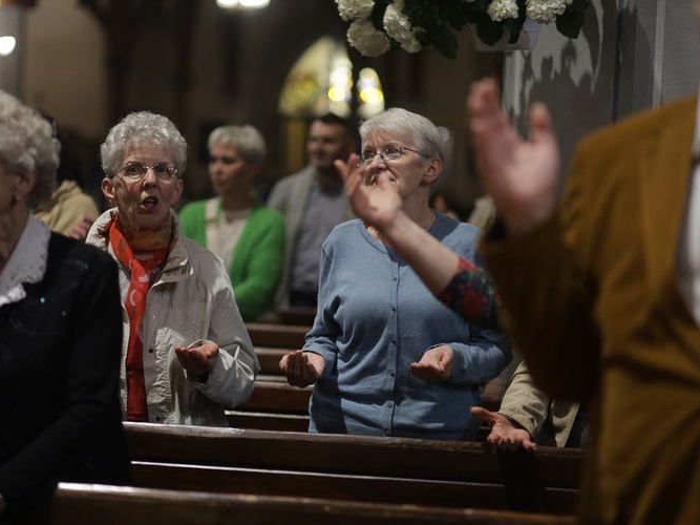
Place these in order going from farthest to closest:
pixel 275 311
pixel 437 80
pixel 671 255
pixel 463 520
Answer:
1. pixel 437 80
2. pixel 275 311
3. pixel 463 520
4. pixel 671 255

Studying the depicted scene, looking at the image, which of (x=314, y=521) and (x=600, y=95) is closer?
(x=314, y=521)

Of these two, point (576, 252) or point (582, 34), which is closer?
point (576, 252)

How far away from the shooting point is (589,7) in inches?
181

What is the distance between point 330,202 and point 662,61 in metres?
3.17

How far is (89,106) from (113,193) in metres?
14.8

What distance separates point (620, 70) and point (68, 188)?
8.12 ft

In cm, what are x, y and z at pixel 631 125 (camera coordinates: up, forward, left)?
(24, 193, -49)

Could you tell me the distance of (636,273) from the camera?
183 centimetres

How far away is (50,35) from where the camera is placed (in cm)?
1768

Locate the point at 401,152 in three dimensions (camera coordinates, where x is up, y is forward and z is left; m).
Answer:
(0.36, 3.59, -0.17)

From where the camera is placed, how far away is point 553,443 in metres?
3.59

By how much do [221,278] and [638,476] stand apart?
2002 mm

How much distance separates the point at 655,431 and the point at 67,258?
4.73 ft

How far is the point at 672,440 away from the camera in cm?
181

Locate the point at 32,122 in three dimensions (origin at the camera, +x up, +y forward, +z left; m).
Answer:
(0.33, 2.60, 0.76)

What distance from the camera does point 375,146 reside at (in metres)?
3.61

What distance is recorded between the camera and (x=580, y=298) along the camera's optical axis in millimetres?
1929

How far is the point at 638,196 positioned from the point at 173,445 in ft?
6.09

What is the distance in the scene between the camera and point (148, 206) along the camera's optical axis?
139 inches

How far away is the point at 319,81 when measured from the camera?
68.2 feet

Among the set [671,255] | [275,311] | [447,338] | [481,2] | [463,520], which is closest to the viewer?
[671,255]

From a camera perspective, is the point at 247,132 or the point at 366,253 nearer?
the point at 366,253
